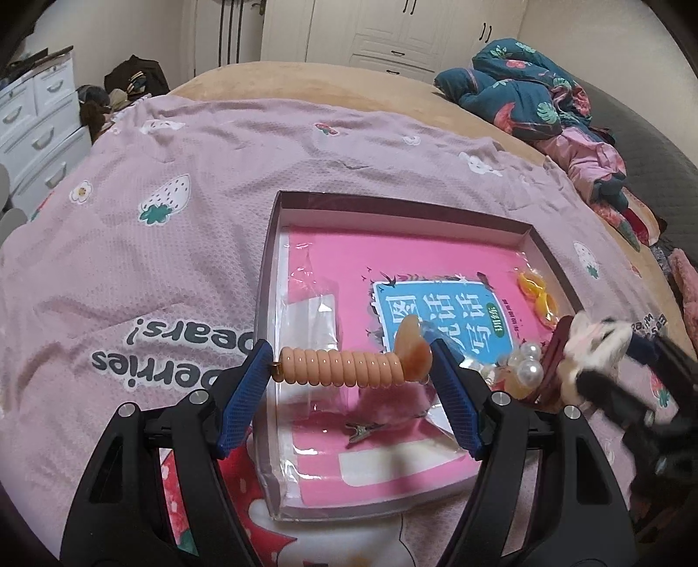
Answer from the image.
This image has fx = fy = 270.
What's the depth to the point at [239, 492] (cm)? 10.6
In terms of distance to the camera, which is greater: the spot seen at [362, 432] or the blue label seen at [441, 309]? blue label
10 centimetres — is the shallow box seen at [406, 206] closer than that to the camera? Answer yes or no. No.
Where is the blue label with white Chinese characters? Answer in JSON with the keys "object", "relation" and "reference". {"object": "blue label with white Chinese characters", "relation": "in", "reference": "shallow box with a pink bottom"}
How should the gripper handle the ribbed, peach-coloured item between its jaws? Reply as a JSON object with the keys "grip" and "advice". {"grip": "gentle but steady", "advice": "Keep both jaws pressing on its two ends, avoid squeezing hard enough to bend it, and lower it before letting go."}
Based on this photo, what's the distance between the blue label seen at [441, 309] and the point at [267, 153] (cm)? 26.9
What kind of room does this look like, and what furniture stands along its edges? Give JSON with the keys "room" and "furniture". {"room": "bedroom", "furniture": ["white chest of drawers", "white cupboards"]}
